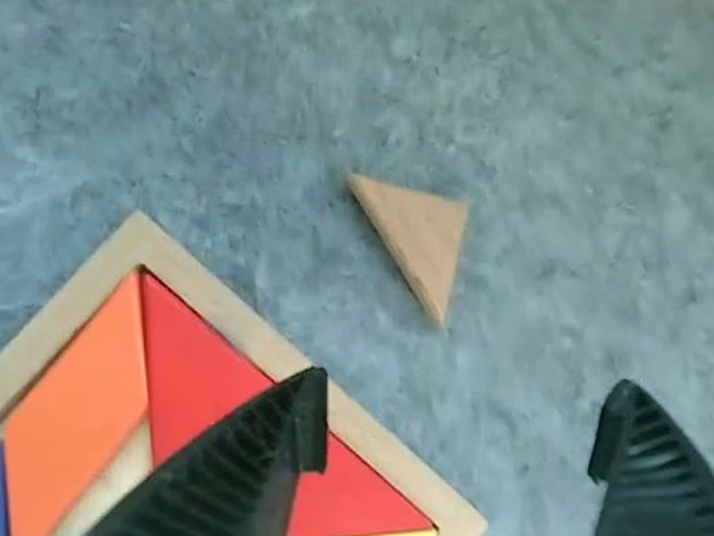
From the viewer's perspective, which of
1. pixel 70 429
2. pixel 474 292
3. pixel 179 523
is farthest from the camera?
pixel 474 292

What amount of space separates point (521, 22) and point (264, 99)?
0.08m

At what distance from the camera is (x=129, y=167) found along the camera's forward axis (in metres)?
0.18

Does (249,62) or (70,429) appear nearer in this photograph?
(70,429)

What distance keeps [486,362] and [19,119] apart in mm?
143

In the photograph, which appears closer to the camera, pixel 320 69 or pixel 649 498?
pixel 649 498

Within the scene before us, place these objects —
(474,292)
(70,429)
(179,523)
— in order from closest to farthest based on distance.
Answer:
(179,523), (70,429), (474,292)

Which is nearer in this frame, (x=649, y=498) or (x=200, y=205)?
(x=649, y=498)

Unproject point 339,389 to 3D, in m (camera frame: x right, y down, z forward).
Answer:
(-0.005, 0.031, 0.167)

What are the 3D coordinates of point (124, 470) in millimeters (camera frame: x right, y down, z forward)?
(-59, 52, 167)

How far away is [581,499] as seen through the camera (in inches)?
6.98

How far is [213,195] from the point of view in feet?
0.58

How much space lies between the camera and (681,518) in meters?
0.09

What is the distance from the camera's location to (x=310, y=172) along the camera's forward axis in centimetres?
18.1

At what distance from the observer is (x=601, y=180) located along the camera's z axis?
0.19 m

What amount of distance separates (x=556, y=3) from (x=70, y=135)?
14.6cm

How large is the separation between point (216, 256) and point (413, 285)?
54mm

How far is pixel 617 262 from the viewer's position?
0.19 meters

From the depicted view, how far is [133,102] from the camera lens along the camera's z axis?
0.18 metres

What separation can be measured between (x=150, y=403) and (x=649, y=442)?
4.52 inches

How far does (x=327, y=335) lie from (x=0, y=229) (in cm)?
9.1

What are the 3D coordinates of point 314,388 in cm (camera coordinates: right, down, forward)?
(-0.8, 2.2, 11.7)

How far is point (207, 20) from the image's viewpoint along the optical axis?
0.602 ft
